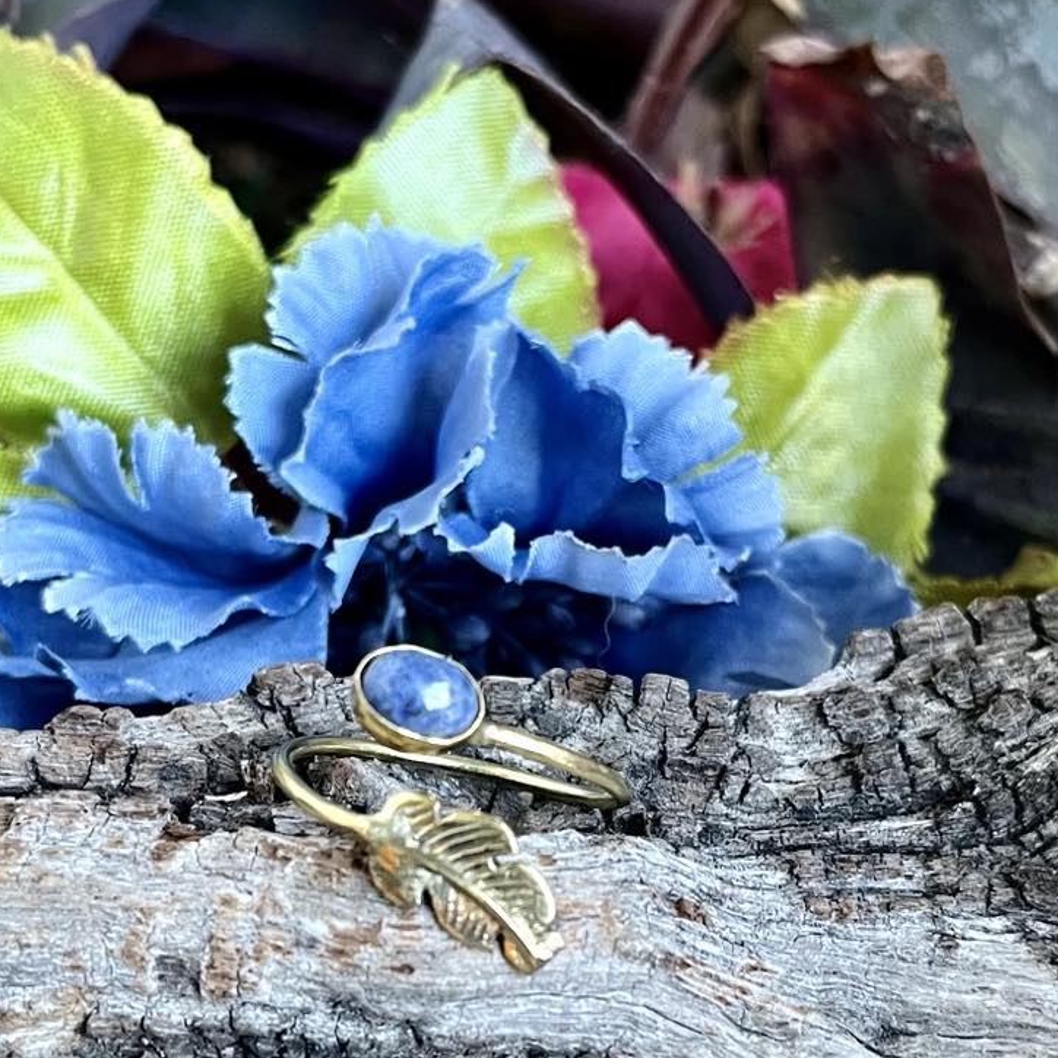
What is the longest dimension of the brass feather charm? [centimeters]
approximately 1.2 centimeters
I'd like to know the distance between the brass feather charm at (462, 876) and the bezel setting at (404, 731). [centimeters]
approximately 1.0 centimeters
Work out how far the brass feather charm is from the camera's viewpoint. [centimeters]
approximately 11.7 centimeters
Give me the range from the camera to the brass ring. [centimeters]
approximately 11.9 centimeters
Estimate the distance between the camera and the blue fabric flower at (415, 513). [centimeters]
approximately 13.2 centimeters
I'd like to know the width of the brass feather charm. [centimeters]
approximately 0.6 centimeters
